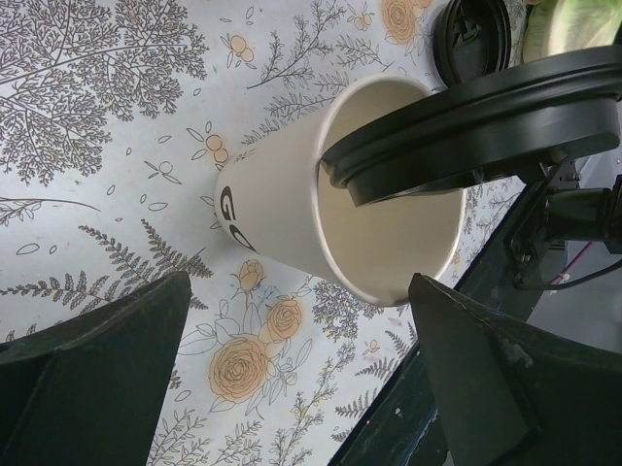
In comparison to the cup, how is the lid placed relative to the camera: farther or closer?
closer
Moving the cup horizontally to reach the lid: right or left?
right
